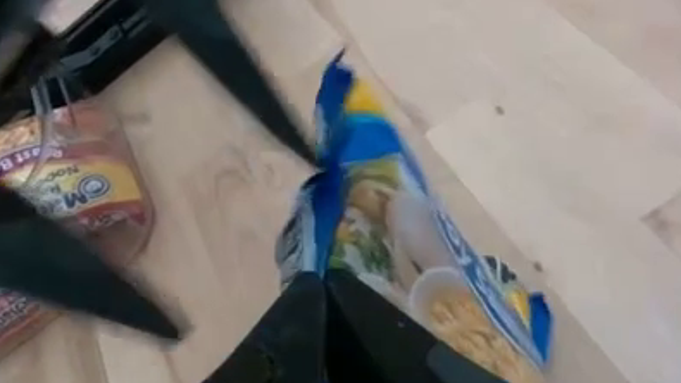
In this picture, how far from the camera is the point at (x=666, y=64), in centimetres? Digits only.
27.8
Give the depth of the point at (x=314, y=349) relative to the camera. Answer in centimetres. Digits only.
7.1
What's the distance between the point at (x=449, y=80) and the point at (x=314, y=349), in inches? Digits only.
10.4
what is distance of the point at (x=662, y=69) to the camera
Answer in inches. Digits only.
10.9
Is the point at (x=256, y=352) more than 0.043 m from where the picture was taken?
Yes.
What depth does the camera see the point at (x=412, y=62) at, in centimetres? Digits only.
32.9
